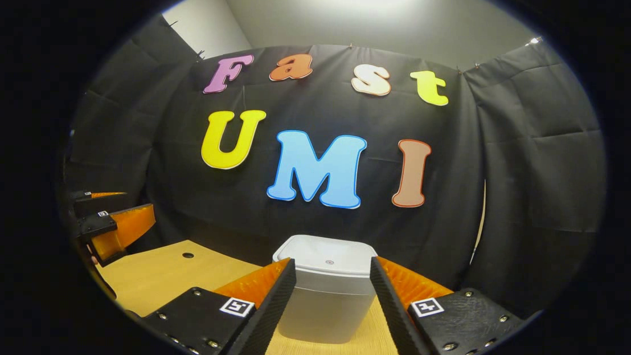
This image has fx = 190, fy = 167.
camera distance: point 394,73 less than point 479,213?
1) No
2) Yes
1
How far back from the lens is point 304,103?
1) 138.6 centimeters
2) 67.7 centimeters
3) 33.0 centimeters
2
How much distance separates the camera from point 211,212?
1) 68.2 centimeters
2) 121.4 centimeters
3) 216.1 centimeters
1
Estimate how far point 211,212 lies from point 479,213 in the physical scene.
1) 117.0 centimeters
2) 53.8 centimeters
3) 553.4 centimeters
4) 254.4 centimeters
1
